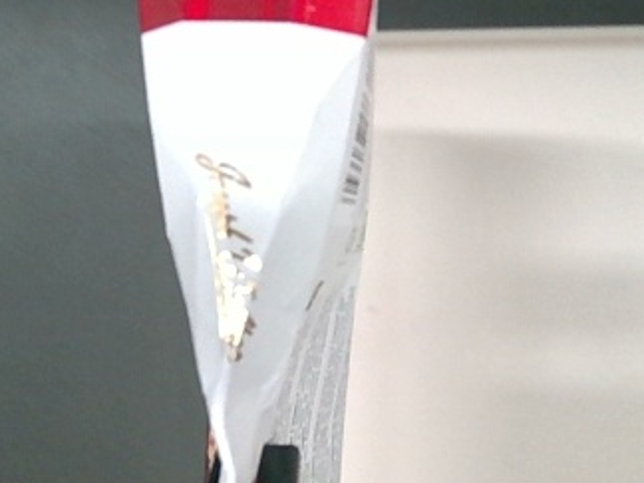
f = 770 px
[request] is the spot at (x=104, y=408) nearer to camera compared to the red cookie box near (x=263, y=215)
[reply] nope
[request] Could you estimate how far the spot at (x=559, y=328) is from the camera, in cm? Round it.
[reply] 36 cm or so.
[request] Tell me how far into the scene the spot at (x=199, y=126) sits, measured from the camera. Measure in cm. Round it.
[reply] The spot at (x=199, y=126) sits about 13 cm away.
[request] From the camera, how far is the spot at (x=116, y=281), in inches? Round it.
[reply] The depth is 15 in.
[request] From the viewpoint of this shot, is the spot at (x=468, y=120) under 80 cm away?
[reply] yep
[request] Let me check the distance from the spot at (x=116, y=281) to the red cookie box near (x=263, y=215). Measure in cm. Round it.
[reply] About 27 cm, straight-line.
